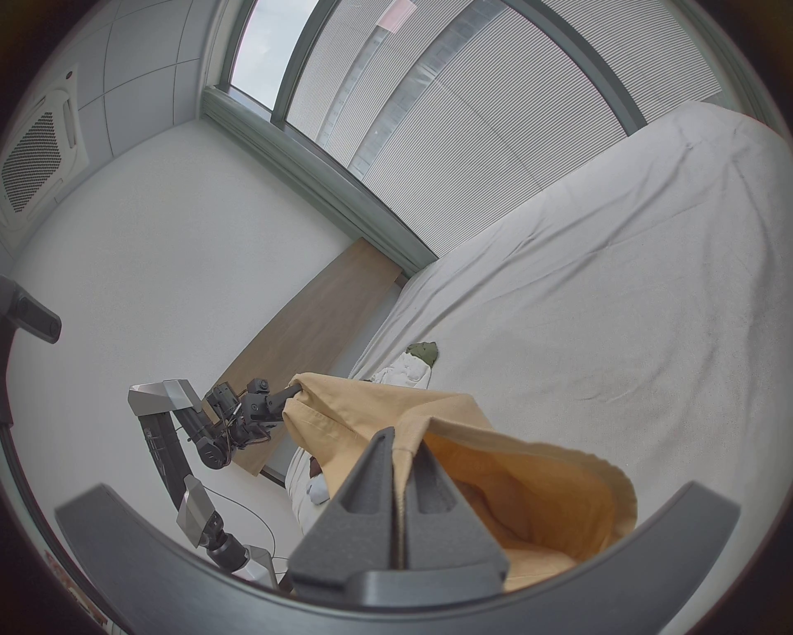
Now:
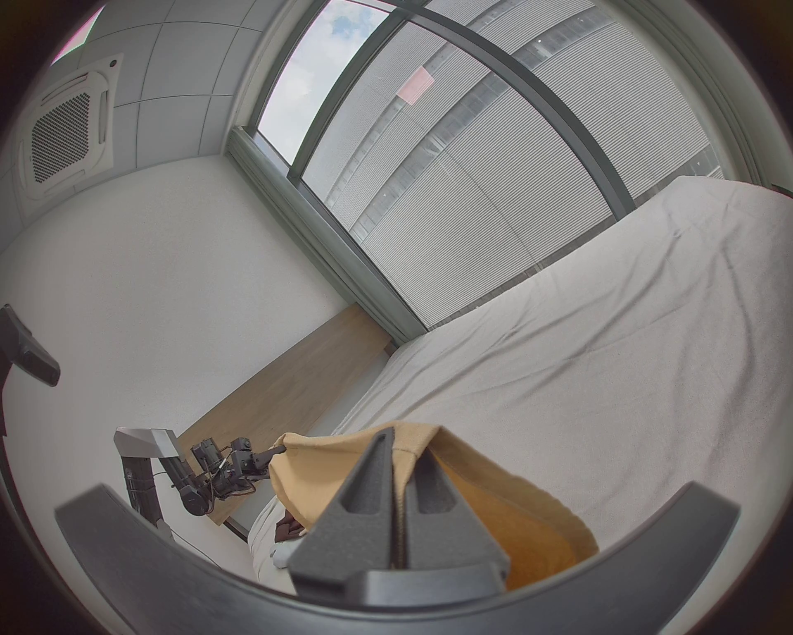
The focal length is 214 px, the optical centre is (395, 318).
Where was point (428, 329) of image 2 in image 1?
[438, 256]
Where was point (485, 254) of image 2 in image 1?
[493, 171]
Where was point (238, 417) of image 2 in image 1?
[260, 365]
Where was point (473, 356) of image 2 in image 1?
[490, 267]
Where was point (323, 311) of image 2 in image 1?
[330, 250]
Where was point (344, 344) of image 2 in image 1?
[355, 280]
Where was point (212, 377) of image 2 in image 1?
[228, 331]
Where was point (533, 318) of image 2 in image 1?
[550, 224]
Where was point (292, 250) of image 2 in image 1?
[289, 195]
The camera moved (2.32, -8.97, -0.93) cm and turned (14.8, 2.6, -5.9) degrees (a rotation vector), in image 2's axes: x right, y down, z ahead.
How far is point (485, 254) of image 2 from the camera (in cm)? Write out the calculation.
In image 1: (493, 171)
Lens distortion: too large to triangulate
Depth ≈ 110.4 cm
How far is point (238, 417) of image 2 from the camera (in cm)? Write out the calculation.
In image 1: (260, 365)
Lens distortion: too large to triangulate
Depth ≈ 79.9 cm
